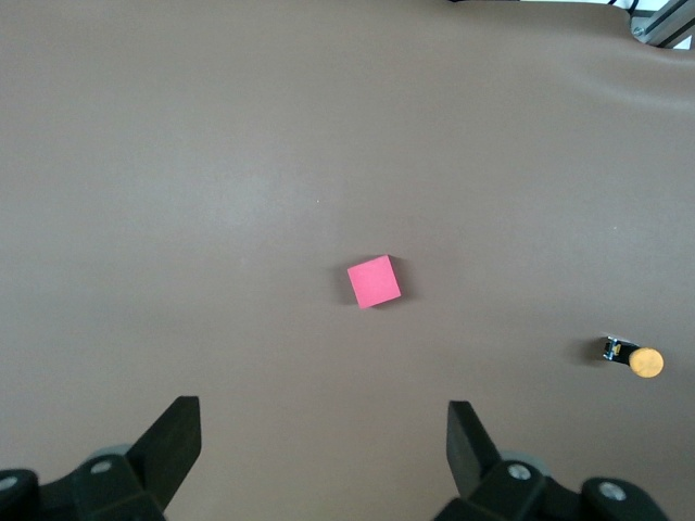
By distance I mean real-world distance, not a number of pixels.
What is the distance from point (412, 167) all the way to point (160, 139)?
15.66 inches

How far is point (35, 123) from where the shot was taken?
682mm

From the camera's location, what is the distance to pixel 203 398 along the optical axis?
674 mm

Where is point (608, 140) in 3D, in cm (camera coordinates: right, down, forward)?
(36.7, -17.8, 59.4)

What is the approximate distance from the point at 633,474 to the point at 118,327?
823 millimetres

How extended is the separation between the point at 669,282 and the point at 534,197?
0.226 meters

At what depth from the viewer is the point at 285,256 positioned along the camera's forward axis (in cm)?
65.0

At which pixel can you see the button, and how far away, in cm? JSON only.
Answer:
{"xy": [634, 358], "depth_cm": 53.0}

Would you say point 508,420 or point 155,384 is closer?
point 508,420

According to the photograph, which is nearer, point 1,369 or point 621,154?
point 621,154

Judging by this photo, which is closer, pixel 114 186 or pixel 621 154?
pixel 621 154

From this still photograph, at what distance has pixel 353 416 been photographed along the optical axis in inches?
25.60

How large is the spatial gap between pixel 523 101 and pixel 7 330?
905 millimetres

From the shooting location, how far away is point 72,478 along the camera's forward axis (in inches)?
3.94

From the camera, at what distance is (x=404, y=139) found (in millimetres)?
623

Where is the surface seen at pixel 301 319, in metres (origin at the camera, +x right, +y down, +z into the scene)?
(-0.077, 0.084, 0.652)

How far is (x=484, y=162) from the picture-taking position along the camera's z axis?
0.613 meters

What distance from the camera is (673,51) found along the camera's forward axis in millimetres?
580
